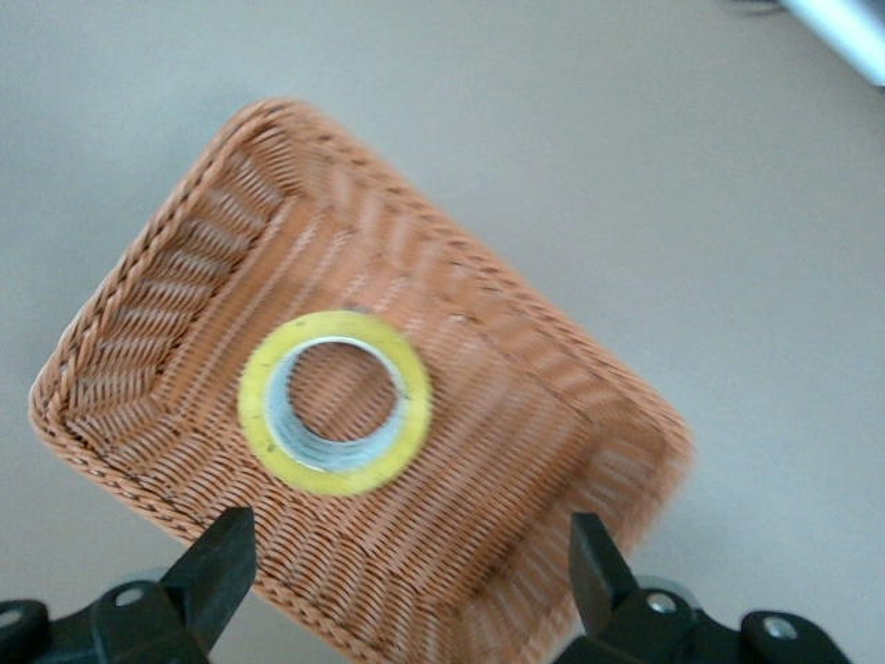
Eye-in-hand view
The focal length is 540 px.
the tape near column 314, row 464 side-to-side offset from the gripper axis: Left 2.8 in
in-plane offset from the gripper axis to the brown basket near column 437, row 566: Right 0.1 in and down 4.8 in
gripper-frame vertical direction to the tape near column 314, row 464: Down
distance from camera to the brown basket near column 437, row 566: 15.2 in
